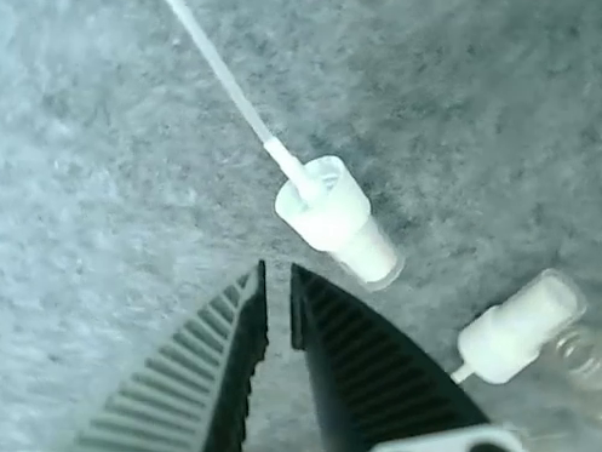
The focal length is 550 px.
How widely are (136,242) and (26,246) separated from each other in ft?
0.129

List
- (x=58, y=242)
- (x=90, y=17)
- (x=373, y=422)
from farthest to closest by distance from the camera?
(x=58, y=242) > (x=90, y=17) > (x=373, y=422)

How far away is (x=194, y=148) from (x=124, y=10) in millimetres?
43

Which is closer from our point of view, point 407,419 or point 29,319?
point 407,419

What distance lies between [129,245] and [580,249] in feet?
0.504

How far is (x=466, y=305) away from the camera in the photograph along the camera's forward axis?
0.198m

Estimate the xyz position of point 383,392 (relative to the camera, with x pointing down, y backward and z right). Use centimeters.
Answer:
(2.8, -9.2, 1.4)

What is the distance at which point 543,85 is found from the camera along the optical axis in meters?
0.148

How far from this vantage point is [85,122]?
16.8cm

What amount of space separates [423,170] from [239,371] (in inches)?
3.57

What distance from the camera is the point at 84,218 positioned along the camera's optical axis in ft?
0.619

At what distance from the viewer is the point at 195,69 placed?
15.5 centimetres

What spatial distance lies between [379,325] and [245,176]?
8.0 centimetres

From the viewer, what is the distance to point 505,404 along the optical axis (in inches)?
9.04

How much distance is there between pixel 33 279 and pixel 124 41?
0.102 meters

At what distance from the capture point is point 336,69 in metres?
0.151

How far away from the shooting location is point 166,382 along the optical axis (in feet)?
0.315

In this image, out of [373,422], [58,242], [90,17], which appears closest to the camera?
[373,422]

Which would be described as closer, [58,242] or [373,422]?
[373,422]

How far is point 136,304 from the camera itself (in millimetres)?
212

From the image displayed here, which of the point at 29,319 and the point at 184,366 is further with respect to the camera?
the point at 29,319

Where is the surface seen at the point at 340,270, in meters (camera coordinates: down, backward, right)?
(0.016, -0.194, 0.014)

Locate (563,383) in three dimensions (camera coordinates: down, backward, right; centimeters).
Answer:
(6.4, -21.8, 10.6)
